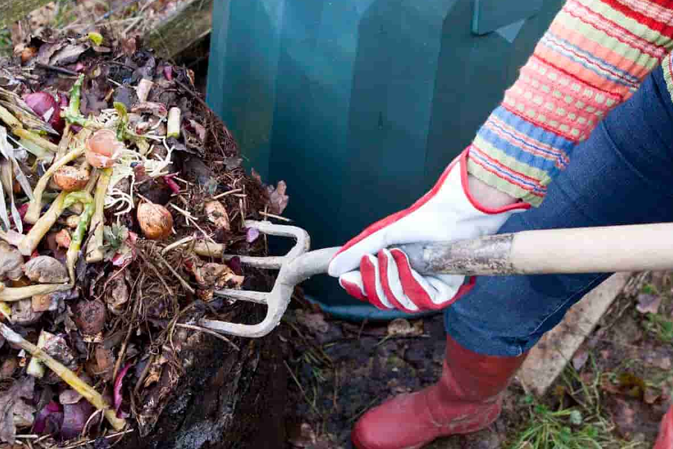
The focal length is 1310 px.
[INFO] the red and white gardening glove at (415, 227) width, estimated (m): 0.11
